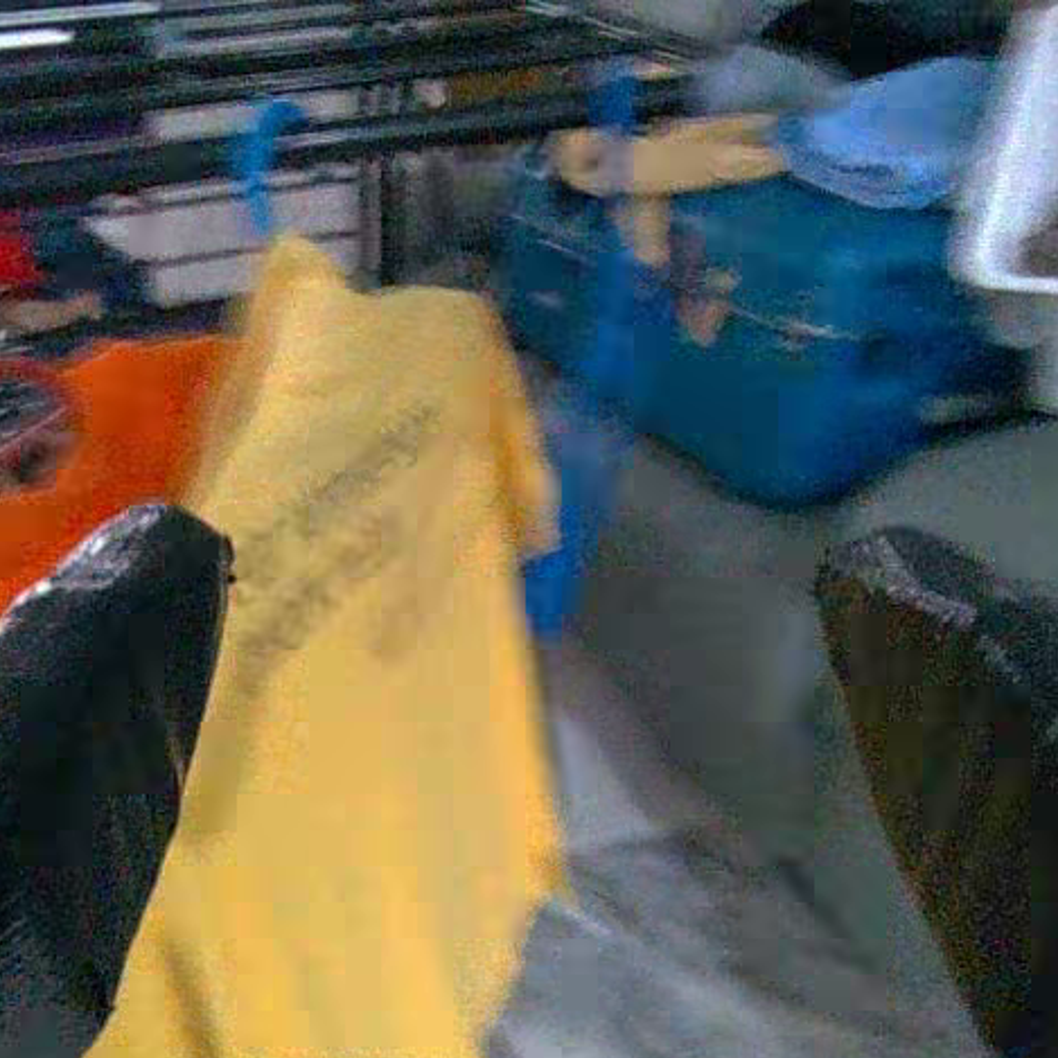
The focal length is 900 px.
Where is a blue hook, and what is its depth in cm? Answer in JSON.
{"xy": [256, 156], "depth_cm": 34.6}
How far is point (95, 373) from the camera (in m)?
0.408
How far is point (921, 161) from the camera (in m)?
0.730
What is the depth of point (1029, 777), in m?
0.067
